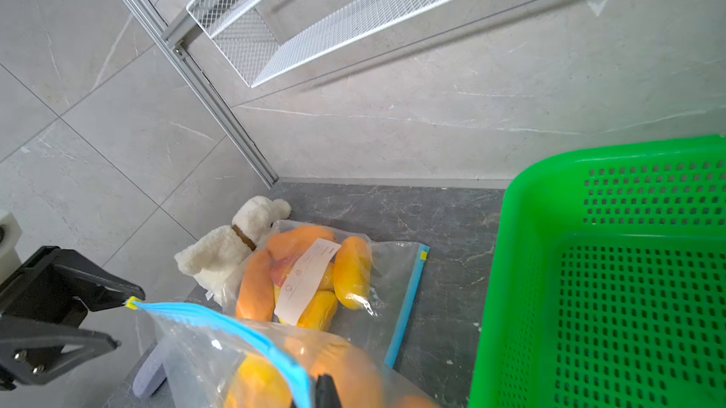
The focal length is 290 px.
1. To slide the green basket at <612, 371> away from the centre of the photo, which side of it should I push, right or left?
left
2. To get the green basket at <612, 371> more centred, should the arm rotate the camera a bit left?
no
